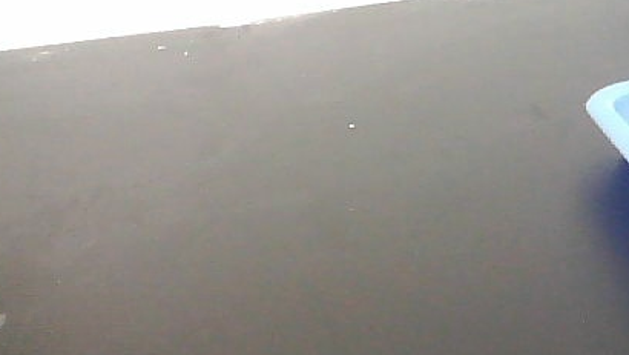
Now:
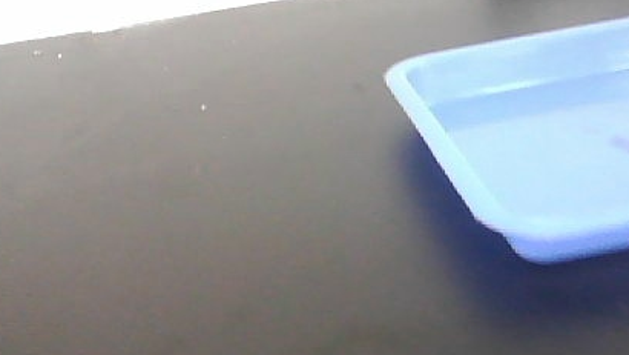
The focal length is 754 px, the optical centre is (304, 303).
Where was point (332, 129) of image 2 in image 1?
[512, 164]
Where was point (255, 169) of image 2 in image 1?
[422, 212]
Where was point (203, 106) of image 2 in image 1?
[351, 124]
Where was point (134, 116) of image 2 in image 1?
[271, 131]
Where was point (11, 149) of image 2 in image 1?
[136, 165]
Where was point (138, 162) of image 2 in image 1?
[281, 191]
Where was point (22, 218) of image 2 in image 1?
[150, 256]
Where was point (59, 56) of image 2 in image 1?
[185, 53]
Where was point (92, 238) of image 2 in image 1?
[233, 290]
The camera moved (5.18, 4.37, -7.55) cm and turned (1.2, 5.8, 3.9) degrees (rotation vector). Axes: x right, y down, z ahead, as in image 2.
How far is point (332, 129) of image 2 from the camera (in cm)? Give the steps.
In image 1: (512, 164)
Lens distortion: small
With the camera's turn undone = (512, 164) rotated by (-1.2, -5.8, -3.9) degrees = (422, 172)
Parallax in x = 422 − 332 = 90 px
Pixels from centre = 422 − 304 = 118 px
Depth = (focal length × move right − pixels from centre × move ahead) ÷ parallax = (754 × 5.18 − 118 × (-7.55)) ÷ 90 = (3905.72 − (-890.9)) ÷ 90 = 4796.62 ÷ 90 = 53.3 cm
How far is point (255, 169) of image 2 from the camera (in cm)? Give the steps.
In image 1: (422, 212)
Lens distortion: small
With the camera's turn undone = (422, 212) rotated by (-1.2, -5.8, -3.9) degrees = (339, 224)
Parallax in x = 339 − 255 = 84 px
Pixels from centre = 339 − 304 = 35 px
Depth = (focal length × move right − pixels from centre × move ahead) ÷ parallax = (754 × 5.18 − 35 × (-7.55)) ÷ 84 = (3905.72 − (-264.25)) ÷ 84 = 4169.97 ÷ 84 = 49.6 cm
